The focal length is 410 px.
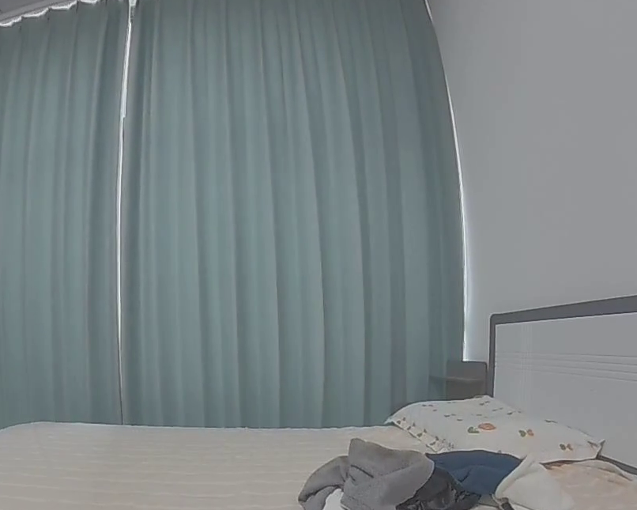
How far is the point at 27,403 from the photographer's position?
167.2 cm

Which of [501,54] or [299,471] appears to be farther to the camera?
[501,54]

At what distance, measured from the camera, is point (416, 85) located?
7.486ft

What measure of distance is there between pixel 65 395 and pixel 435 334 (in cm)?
188.4

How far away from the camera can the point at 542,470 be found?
0.67m

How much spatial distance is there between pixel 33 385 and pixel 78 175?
1138 millimetres

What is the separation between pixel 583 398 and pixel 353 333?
3.492 ft

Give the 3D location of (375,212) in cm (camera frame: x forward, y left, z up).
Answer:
(209.1, -27.9, 20.9)

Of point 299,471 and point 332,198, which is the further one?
point 332,198

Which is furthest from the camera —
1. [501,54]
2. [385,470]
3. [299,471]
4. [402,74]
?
[402,74]

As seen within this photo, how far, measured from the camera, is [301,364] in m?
1.89

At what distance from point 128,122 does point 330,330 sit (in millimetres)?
1489

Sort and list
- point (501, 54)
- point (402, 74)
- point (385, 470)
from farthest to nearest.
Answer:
point (402, 74) → point (501, 54) → point (385, 470)

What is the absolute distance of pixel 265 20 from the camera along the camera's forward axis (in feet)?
7.51

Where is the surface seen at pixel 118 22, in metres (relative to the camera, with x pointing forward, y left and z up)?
(2.201, 1.061, 1.437)

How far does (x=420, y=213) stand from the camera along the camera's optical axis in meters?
2.12

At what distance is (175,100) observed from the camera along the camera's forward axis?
211.2 cm

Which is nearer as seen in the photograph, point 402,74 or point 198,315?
point 198,315

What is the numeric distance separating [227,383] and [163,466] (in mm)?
920

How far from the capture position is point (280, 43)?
2259 millimetres

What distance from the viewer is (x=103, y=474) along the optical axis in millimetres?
794

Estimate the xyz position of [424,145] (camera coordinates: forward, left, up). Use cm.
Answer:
(220.4, -54.7, 57.1)

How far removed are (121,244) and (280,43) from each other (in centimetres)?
137.7
